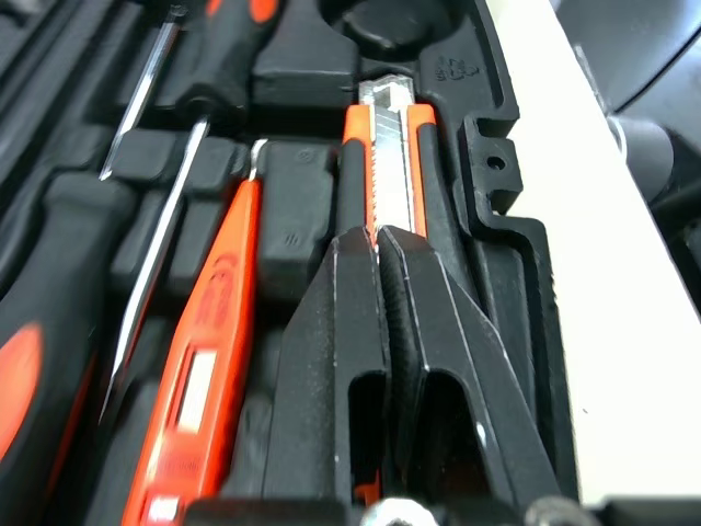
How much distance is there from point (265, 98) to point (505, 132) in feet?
0.257

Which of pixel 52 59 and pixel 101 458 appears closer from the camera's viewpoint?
pixel 101 458

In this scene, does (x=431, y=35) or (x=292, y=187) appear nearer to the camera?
(x=292, y=187)

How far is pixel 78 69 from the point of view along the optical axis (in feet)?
0.455

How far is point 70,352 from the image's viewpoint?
9.0cm

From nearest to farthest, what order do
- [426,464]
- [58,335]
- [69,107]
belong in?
[426,464]
[58,335]
[69,107]

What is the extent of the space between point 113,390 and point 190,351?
23 mm

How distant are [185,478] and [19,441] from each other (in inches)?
1.27

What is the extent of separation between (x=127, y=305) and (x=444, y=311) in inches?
3.02

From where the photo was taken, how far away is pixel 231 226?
0.108 meters

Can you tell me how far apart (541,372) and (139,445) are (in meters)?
0.083

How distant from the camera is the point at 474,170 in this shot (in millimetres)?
116

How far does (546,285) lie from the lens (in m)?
0.098

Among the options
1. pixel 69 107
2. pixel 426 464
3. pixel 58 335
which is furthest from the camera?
pixel 69 107

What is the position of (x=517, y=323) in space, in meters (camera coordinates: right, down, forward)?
(0.037, 0.014, 0.096)

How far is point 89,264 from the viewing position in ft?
0.332

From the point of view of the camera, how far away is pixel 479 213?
0.108 meters

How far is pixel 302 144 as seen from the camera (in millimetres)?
124

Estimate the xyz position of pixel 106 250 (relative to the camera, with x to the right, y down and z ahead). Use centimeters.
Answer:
(-6.0, -0.3, 10.5)

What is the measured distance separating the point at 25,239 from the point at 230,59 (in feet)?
0.266

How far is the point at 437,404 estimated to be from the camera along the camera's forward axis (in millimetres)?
60

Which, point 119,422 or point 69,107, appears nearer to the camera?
point 119,422

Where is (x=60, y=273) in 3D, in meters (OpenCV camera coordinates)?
(-0.067, 0.003, 0.098)
